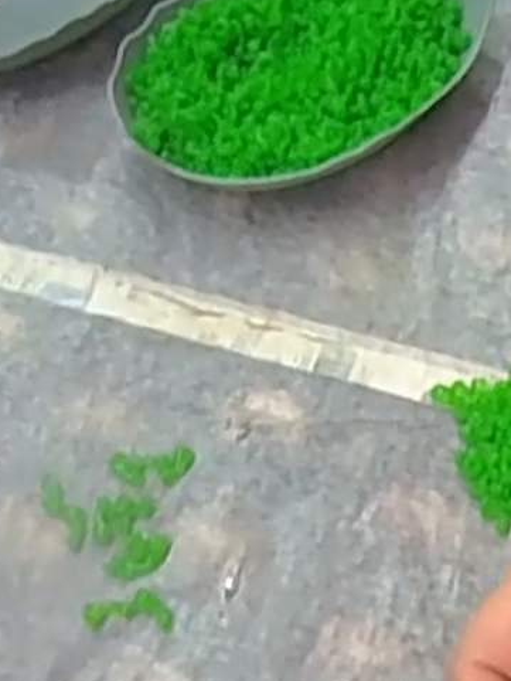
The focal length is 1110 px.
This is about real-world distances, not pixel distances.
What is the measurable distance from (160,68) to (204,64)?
18mm

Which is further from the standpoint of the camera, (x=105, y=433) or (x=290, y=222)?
(x=290, y=222)

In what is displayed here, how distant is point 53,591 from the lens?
352 mm

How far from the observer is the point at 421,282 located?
0.410 metres

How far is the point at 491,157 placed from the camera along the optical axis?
1.444ft

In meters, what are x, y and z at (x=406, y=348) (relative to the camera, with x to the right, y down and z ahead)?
(0.054, 0.003, 0.394)

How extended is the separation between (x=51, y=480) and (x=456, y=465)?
0.134 meters

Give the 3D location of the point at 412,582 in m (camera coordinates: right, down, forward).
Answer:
(0.048, 0.074, 0.343)

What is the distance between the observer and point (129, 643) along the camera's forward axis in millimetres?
341

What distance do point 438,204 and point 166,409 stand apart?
0.135 metres

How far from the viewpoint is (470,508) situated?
1.167 ft

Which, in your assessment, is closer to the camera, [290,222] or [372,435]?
[372,435]

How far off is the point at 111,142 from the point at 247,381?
0.132m

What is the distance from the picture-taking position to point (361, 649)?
333 millimetres

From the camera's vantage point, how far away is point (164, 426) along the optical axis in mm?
382

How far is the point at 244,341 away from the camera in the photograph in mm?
401

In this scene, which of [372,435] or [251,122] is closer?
[372,435]

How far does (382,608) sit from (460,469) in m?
0.053

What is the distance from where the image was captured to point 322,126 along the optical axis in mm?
421

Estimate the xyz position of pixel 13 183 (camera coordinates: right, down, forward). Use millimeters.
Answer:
(-99, -65, 453)
